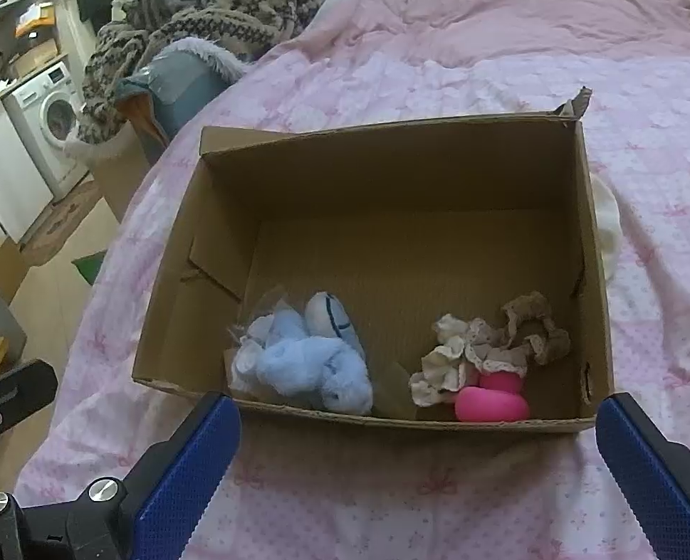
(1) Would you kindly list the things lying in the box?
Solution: The box holds a fluffy light blue item with some clear plastic, ruffled cream and beige fabric pieces, and a bright pink object.
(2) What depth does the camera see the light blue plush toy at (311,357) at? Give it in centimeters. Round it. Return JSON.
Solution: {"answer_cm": 27}
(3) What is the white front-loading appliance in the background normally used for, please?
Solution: Washing clothes.
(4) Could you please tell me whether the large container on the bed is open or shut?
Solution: It is open at the top, so its contents can be seen.
